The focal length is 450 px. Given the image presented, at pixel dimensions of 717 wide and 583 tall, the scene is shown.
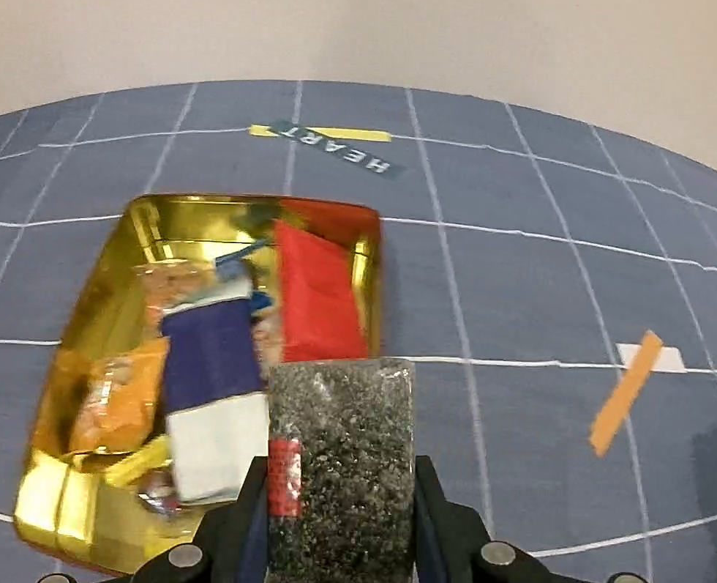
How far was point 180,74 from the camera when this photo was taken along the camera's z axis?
47.6 cm

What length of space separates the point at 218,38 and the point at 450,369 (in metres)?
0.441

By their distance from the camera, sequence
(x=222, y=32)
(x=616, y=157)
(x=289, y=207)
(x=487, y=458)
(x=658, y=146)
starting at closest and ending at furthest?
(x=487, y=458), (x=289, y=207), (x=222, y=32), (x=616, y=157), (x=658, y=146)

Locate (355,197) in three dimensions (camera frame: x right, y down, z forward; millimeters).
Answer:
(-2, -79, 375)

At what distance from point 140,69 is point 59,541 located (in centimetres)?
51.1

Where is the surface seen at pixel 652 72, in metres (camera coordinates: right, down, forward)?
(0.386, -0.305, 0.453)

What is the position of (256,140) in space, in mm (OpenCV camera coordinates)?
(-97, -149, 415)

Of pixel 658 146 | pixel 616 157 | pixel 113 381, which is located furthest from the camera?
pixel 658 146

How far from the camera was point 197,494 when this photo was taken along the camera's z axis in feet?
0.621

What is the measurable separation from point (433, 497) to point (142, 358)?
0.630ft

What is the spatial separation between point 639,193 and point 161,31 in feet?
1.909

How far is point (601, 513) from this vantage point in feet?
0.750

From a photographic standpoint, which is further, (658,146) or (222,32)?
(658,146)

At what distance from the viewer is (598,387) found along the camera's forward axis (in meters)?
0.285

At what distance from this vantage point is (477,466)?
244mm

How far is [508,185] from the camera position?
1.349 feet

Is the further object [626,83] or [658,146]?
[658,146]

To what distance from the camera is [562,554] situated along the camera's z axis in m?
0.212

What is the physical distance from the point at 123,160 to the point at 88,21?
0.217 m

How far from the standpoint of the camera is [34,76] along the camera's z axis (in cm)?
43.3

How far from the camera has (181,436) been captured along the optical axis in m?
0.204

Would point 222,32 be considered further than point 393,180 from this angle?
Yes

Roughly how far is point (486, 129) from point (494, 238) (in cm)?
18.0
